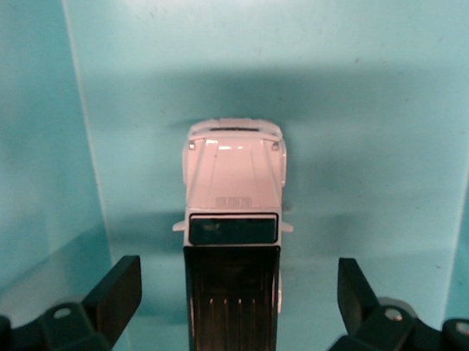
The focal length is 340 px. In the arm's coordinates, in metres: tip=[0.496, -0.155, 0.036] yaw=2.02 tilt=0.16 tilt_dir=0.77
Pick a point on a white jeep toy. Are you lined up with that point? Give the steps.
White jeep toy: at (235, 195)
Spot straight below the gripper: (242, 266)
Error right in the picture ~ -0.002 m
Error up in the picture ~ 0.040 m
Picture right, in the arm's axes = (cos(yaw), sin(yaw)) = (cos(2.02), sin(2.02)) = (-0.434, 0.901)
Picture up, in the arm's axes = (-sin(yaw), cos(yaw)) = (-0.901, -0.434)
Move = error right * picture right + error up * picture up = -0.002 * (-0.434, 0.901) + 0.040 * (-0.901, -0.434) = (-0.035, -0.019) m
Goal = tip + move = (0.496, -0.155) + (-0.035, -0.019) = (0.461, -0.174) m
Distance to move = sqrt((-0.035)**2 + (-0.019)**2) = 0.040 m
Lined up (within 0.02 m)? 0.040 >= 0.02, so no
